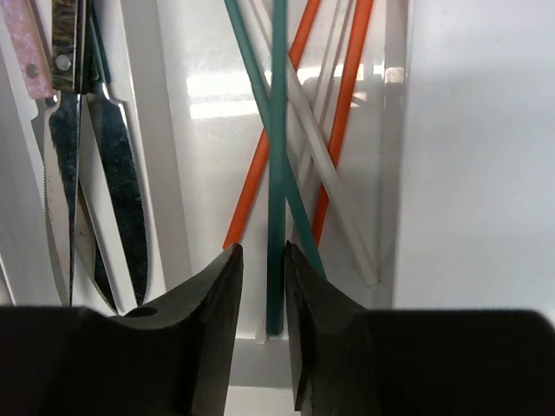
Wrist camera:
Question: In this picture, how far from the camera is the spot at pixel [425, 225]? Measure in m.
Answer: 0.167 m.

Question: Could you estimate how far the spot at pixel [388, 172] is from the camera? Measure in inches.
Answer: 6.3 in.

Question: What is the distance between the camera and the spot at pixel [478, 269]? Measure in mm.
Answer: 172 mm.

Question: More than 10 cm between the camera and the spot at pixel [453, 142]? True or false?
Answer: True.

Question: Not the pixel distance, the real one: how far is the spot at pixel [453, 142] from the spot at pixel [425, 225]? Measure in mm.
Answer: 41 mm.

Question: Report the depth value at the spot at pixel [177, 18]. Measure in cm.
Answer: 14.8 cm.

